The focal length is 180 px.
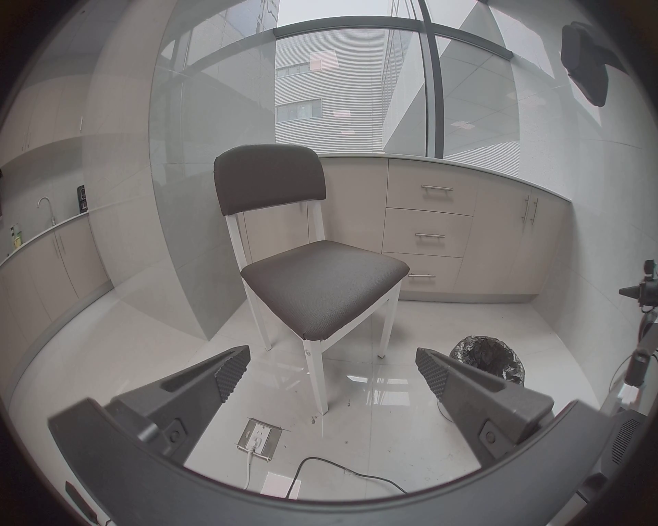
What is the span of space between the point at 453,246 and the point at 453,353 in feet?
1.878

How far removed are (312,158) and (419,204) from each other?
20.32 inches

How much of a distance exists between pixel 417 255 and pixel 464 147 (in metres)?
0.951

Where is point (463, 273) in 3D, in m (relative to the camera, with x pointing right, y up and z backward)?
(0.747, -0.060, -0.842)

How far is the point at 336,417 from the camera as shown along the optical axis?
476 mm

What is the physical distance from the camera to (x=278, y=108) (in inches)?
43.15

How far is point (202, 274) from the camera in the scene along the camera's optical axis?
0.700 metres

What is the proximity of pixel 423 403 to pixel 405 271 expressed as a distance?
498 millimetres

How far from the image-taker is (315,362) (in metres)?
0.339

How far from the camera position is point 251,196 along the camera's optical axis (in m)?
0.470

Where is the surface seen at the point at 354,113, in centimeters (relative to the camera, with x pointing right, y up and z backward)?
(18.4, 108.3, -104.2)

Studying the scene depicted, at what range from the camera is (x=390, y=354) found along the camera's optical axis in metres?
0.706

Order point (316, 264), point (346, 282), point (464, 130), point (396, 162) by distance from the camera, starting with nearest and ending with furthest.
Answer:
point (346, 282)
point (316, 264)
point (396, 162)
point (464, 130)

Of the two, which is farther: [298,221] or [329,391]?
[298,221]

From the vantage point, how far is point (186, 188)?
556mm

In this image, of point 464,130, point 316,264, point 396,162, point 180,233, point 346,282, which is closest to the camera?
point 346,282

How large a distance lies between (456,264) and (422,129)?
37.46 inches

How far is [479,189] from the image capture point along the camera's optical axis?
2.121 feet

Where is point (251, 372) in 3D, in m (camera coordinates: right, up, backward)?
(-0.321, -0.449, -0.621)

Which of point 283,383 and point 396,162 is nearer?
point 283,383

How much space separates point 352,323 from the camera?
0.373 m

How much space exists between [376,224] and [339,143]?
2.696ft

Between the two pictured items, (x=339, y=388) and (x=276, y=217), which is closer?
(x=339, y=388)
